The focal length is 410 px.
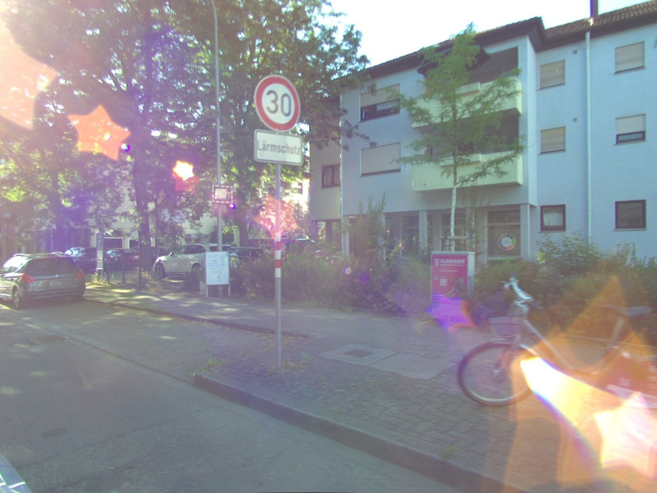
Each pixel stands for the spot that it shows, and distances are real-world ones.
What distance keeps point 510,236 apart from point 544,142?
4143 mm

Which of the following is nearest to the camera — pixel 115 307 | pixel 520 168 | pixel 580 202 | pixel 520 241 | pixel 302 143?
pixel 302 143

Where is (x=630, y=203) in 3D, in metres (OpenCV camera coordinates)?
(13.92, -1.96, 19.67)

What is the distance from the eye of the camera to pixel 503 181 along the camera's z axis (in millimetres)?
17131

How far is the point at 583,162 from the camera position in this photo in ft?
57.0

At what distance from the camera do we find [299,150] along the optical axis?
4.57 meters

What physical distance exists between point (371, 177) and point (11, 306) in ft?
50.5

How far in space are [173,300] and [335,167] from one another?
53.8ft

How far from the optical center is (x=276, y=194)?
78.3 ft

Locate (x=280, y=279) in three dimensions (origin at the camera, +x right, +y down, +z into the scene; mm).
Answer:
(-1280, 866, 10813)

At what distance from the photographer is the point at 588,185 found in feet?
56.7

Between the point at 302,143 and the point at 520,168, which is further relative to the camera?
the point at 520,168

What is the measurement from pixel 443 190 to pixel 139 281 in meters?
13.5

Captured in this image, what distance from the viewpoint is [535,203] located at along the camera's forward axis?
1838cm

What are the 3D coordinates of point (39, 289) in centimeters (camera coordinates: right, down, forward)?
(-798, 114, 1093)

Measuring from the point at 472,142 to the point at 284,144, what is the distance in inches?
238

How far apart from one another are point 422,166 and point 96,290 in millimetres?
13646

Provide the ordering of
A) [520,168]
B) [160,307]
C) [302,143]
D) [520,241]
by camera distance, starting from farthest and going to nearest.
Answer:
[520,241] → [520,168] → [160,307] → [302,143]

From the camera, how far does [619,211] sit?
16.8 meters

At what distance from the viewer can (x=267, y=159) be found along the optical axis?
18533 millimetres

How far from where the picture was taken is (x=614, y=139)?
55.1ft

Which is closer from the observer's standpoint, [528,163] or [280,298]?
[280,298]

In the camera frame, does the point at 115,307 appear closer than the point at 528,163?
Yes
